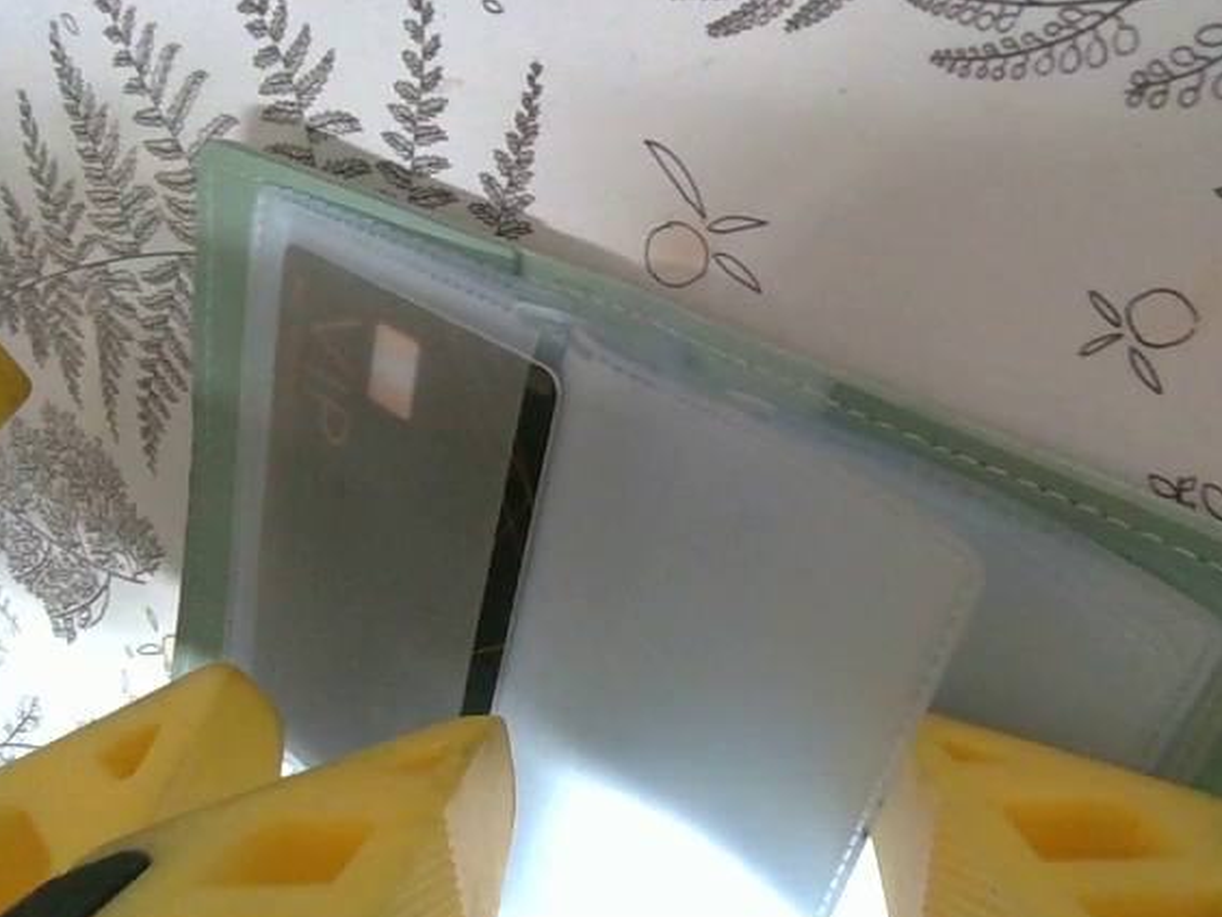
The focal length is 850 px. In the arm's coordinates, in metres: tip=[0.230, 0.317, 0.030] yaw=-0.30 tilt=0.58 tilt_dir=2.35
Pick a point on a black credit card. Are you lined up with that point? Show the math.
Black credit card: pixel (410, 428)
Spot straight below the gripper: (717, 724)
Offset right in the image ≈ -0.045 m
Offset up in the image ≈ 0.032 m
Image right, in the arm's axes = (cos(yaw), sin(yaw)) = (cos(-0.30), sin(-0.30)) = (0.955, -0.296)
Image up, in the arm's axes = (-sin(yaw), cos(yaw)) = (0.296, 0.955)
Move = offset right · image right + offset up · image up = -0.045 · (0.955, -0.296) + 0.032 · (0.296, 0.955) = (-0.034, 0.044) m
New position = tip + move = (0.230, 0.317) + (-0.034, 0.044) = (0.196, 0.361) m
Distance to move = √((-0.034)² + 0.044²) = 0.056 m
Lined up (within 0.02 m)? 0.056 ≥ 0.02, so no
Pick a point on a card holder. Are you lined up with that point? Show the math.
Card holder: pixel (1138, 636)
Spot straight below the gripper: (717, 724)
Offset right in the image ≈ 0.042 m
Offset up in the image ≈ 0.016 m
Image right, in the arm's axes = (cos(yaw), sin(yaw)) = (cos(-0.30), sin(-0.30)) = (0.955, -0.296)
Image up, in the arm's axes = (-sin(yaw), cos(yaw)) = (0.296, 0.955)
Move = offset right · image right + offset up · image up = 0.042 · (0.955, -0.296) + 0.016 · (0.296, 0.955) = (0.045, 0.003) m
New position = tip + move = (0.230, 0.317) + (0.045, 0.003) = (0.275, 0.320) m
Distance to move = √(0.045² + 0.003²) = 0.045 m
Lined up (within 0.02 m)? 0.045 ≥ 0.02, so no
